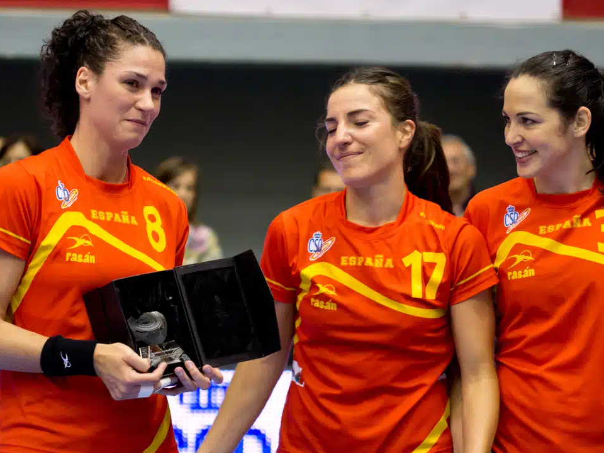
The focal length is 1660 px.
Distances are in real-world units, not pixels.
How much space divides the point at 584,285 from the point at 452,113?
8.24 m

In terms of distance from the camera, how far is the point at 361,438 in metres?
4.17

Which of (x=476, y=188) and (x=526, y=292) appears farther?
(x=476, y=188)

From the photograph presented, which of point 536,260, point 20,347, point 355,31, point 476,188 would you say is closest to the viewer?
point 20,347

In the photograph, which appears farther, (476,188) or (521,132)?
(476,188)

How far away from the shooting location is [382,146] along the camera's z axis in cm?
442

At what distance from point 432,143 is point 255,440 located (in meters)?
1.31

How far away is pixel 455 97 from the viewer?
12.4m

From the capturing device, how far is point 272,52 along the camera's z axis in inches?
401

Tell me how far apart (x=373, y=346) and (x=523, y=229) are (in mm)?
569

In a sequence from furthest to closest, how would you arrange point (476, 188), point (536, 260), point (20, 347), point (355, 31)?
point (476, 188) > point (355, 31) > point (536, 260) > point (20, 347)

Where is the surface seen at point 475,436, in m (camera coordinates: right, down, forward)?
(0.44, 0.53, 4.16)

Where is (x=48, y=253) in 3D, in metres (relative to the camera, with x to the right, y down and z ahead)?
(-0.58, 0.06, 3.83)

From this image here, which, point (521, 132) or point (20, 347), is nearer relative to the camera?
point (20, 347)

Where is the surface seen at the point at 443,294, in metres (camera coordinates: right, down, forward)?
(0.36, 0.17, 4.25)

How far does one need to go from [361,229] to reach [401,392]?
0.47 meters

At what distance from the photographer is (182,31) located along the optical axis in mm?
10098

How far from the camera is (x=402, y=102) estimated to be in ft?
15.0

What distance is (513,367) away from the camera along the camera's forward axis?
434 centimetres

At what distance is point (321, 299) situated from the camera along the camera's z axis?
14.1ft

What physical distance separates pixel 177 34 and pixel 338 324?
6104 millimetres

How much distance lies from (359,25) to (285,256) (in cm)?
576

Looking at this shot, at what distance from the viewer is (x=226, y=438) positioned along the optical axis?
177 inches
